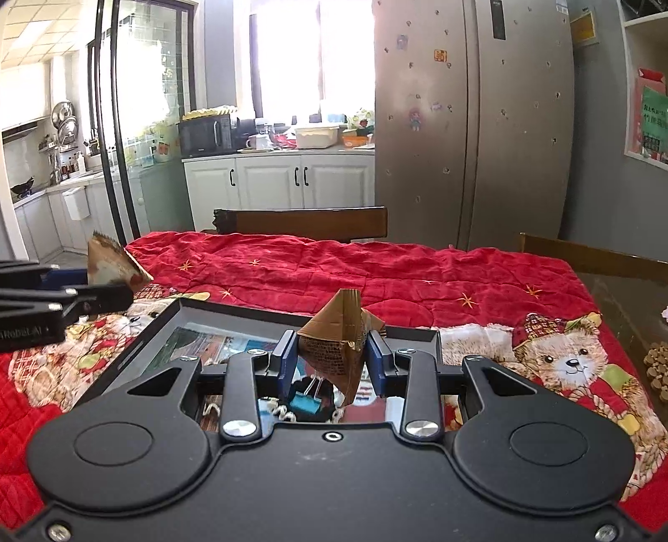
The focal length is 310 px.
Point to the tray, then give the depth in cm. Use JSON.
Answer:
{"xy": [158, 329], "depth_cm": 33.2}

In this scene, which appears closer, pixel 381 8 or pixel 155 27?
pixel 381 8

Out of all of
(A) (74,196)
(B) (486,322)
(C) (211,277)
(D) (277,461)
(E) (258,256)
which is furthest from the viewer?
(A) (74,196)

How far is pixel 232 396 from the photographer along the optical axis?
6.8 cm

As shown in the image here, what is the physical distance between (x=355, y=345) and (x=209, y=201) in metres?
2.137

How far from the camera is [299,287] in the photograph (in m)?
0.453

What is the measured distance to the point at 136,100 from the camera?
1.556 m

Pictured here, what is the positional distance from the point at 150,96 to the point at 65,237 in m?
2.060

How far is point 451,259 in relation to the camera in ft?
1.652

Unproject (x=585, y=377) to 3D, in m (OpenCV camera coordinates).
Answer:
(0.289, 0.132, 0.248)

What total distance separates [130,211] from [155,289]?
5.240 feet

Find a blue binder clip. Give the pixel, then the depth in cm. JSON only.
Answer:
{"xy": [309, 400], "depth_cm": 25.5}

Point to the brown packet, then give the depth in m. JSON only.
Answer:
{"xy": [111, 260], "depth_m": 0.172}

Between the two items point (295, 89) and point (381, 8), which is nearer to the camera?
point (381, 8)

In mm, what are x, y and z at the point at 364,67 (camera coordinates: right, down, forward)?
(220, -1314, 1796)

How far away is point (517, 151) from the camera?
109.7 centimetres

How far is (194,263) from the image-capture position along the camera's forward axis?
52.6 centimetres

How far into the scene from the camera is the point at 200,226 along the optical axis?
7.098 feet

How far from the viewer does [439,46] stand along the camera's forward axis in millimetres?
992

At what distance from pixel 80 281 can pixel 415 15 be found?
1.397 meters
